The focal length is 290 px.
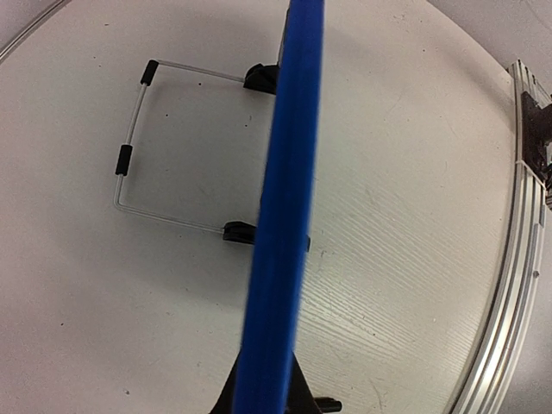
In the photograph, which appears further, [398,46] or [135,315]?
[398,46]

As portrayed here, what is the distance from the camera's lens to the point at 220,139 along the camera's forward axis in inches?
10.68

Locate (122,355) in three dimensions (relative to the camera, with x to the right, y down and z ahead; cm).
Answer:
(-12.3, 13.0, 20.3)

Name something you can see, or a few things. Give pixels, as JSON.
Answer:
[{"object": "wire stand", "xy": [124, 159]}]

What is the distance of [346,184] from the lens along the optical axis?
28.6 centimetres

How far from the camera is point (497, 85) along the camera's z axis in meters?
0.422

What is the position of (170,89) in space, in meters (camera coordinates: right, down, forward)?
(-0.101, -0.115, 0.275)

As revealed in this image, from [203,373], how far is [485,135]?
1.599ft

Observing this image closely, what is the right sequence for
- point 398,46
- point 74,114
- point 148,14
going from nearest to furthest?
1. point 74,114
2. point 148,14
3. point 398,46

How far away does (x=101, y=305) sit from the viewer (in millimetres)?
210

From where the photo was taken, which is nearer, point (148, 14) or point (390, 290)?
point (390, 290)

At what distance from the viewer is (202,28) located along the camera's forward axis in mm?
304

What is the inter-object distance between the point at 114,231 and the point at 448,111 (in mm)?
439

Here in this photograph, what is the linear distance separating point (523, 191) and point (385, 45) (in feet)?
1.037

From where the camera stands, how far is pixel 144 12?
29.8 centimetres

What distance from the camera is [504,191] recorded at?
0.345m

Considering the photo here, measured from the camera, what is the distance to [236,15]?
32.1cm

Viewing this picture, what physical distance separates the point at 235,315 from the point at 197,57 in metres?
0.266
